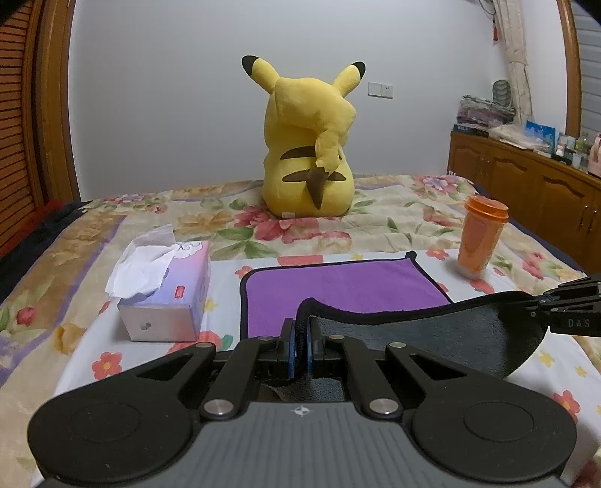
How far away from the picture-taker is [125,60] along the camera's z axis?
41.66 inches

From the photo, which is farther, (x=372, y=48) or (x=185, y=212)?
(x=372, y=48)

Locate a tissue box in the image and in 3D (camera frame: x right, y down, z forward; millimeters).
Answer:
(165, 293), at (-150, 37, 278)

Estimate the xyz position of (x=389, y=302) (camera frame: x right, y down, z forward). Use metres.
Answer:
(0.117, 0.058, 0.366)

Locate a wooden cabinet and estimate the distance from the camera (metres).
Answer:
(526,180), 1.098 metres

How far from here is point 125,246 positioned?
0.517 metres

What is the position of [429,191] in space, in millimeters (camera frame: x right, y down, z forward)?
(462, -252, 931)

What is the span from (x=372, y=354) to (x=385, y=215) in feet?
2.180

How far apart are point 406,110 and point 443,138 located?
0.362 m

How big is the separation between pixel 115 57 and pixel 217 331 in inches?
70.07

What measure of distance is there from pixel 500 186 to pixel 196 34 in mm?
1969

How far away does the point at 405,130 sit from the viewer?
162.5cm

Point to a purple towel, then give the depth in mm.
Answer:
(338, 285), 401 mm

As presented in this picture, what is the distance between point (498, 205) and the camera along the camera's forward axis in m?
0.376

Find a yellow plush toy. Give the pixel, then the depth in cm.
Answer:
(308, 150), 62.2 cm

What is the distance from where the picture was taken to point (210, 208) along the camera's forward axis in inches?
29.27

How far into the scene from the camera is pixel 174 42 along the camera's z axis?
3.574 feet

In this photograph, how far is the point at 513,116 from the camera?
51.19 inches

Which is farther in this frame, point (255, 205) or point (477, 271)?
point (255, 205)

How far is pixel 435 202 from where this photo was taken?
2.791 ft

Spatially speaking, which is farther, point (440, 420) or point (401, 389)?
point (401, 389)
